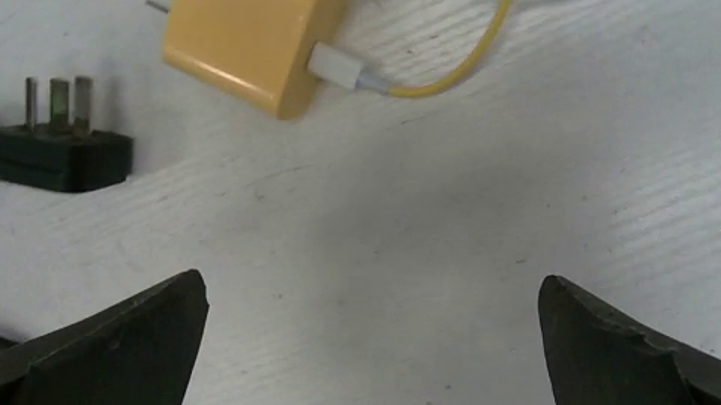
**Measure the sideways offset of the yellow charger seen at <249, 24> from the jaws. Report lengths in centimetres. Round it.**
4 centimetres to the left.

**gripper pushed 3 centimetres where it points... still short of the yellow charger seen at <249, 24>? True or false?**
True.

